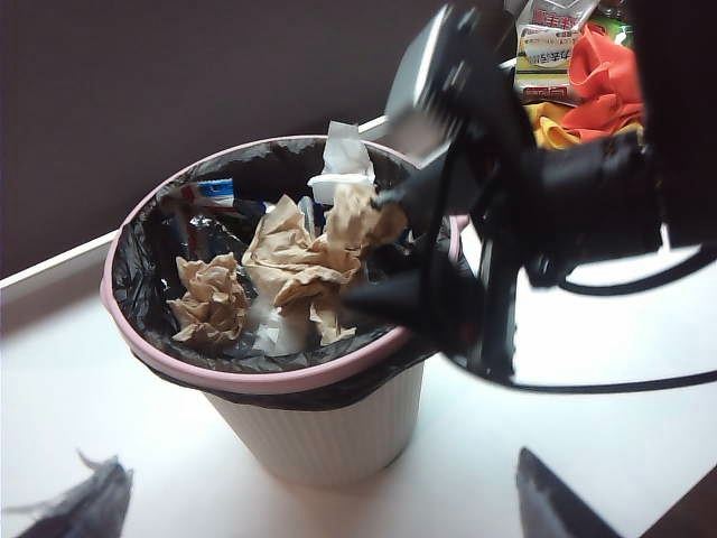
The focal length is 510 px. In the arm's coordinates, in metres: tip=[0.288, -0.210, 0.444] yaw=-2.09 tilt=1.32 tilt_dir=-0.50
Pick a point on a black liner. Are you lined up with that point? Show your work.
Black liner: pixel (267, 170)
Going straight down, the gripper lands: below the picture
Gap right in the picture ≈ -0.092 m
Gap up in the picture ≈ 0.336 m
Picture right, in the arm's axes = (cos(yaw), sin(yaw)) = (cos(-2.09), sin(-2.09)) = (-0.496, -0.868)
Picture up, in the arm's axes = (-sin(yaw), cos(yaw)) = (0.868, -0.496)
Move = gap right × picture right + gap up × picture up = -0.092 × (-0.496, -0.868) + 0.336 × (0.868, -0.496) = (0.337, -0.087) m
Target = tip + move = (0.288, -0.210) + (0.337, -0.087) = (0.625, -0.297) m
Length of the move = √(0.337² + (-0.087)²) = 0.348 m
Lined up (within 0.02 m)? 0.348 ≥ 0.02, so no
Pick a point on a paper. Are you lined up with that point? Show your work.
Paper: pixel (210, 313)
Going straight down, the gripper lands: below the picture
Gap right in the picture ≈ -0.102 m
Gap up in the picture ≈ 0.170 m
Picture right, in the arm's axes = (cos(yaw), sin(yaw)) = (cos(-2.09), sin(-2.09)) = (-0.496, -0.868)
Picture up, in the arm's axes = (-sin(yaw), cos(yaw)) = (0.868, -0.496)
Move = gap right × picture right + gap up × picture up = -0.102 × (-0.496, -0.868) + 0.170 × (0.868, -0.496) = (0.198, 0.004) m
Target = tip + move = (0.288, -0.210) + (0.198, 0.004) = (0.486, -0.206) m
Length of the move = √(0.198² + 0.004²) = 0.198 m
Lined up (within 0.02 m)? 0.198 ≥ 0.02, so no
